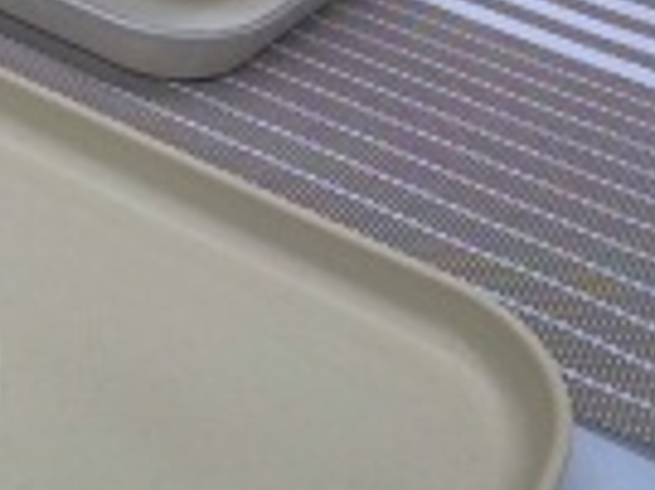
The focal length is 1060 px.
<question>dist the point at <133, 283> to the point at <434, 230>?
A) 7 centimetres
B) 15 centimetres
C) 10 centimetres
D) 5 centimetres</question>
<answer>A)</answer>
<question>The point at <390, 2>: how much farther than the point at <376, 172>?
A) 12 centimetres
B) 8 centimetres</question>
<answer>B)</answer>
<question>Give me the range from the camera to the point at <628, 245>.
A) 26 centimetres
B) 12 centimetres</question>
<answer>A)</answer>
<question>Looking at this photo, what's the depth of the point at <36, 7>?
A) 42 centimetres
B) 28 centimetres</question>
<answer>B)</answer>
<question>What's the distance to the point at <191, 201> from the camera position?
A) 13 centimetres
B) 23 centimetres</question>
<answer>B)</answer>
<question>So how far away from us is the point at <434, 230> in this picture?
A) 7 centimetres
B) 25 centimetres
C) 3 centimetres
D) 13 centimetres</question>
<answer>B)</answer>
<question>Give the depth of the point at <133, 283> relative to the camera.
A) 22 centimetres
B) 11 centimetres
C) 5 centimetres</question>
<answer>A)</answer>
<question>how far is it the point at <191, 201> to the point at <36, 7>
A) 9 centimetres
B) 6 centimetres</question>
<answer>A)</answer>
